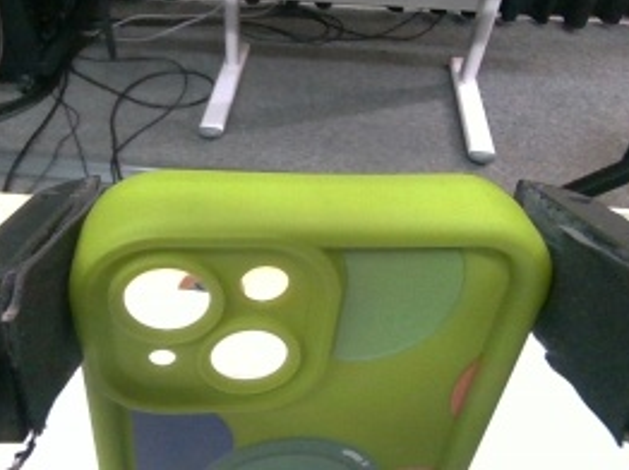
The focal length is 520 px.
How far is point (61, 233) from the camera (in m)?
0.074
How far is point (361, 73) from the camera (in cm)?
174.3
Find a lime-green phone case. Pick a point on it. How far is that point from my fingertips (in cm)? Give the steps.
Where the fingertips would meet: pixel (292, 211), depth ≈ 11.2 cm
Lime-green phone case: pixel (306, 308), depth ≈ 7.8 cm
Forward = object depth - fingertip depth = 7.8 - 11.2 = -3.4 cm
Right of the fingertips ≈ -0.1 cm
Down from the fingertips ≈ 1.2 cm
Total distance = sqrt(forward^2 + right^2 + down^2) = sqrt((-3.4)^2 + (-0.1)^2 + 1.2^2) = 3.6 cm
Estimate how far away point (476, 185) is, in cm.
8.2
